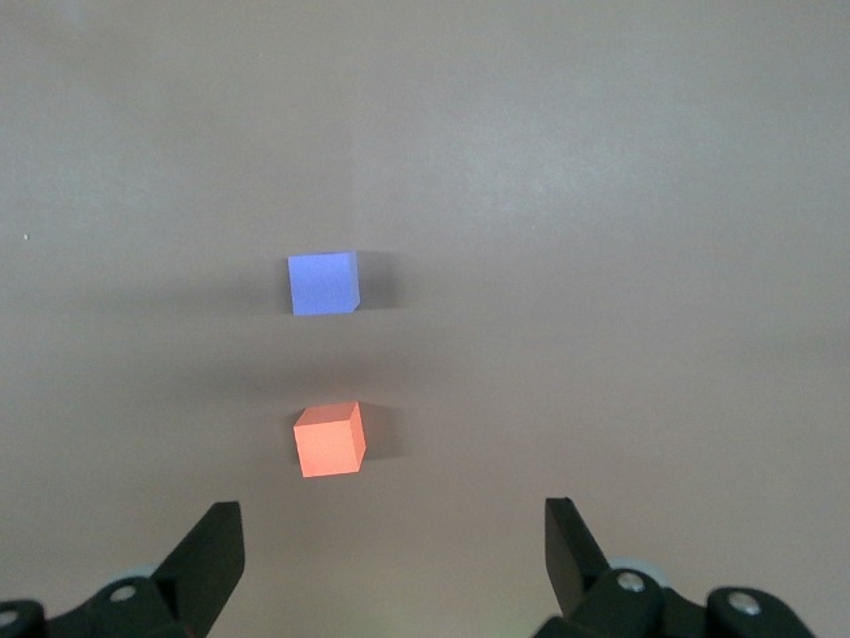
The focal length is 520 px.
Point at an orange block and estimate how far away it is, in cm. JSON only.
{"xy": [328, 431], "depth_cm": 54.9}
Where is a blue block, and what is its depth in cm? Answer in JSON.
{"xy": [323, 279], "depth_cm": 51.2}
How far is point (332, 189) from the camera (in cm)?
55.6
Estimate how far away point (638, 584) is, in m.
0.102
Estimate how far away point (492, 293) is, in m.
0.576
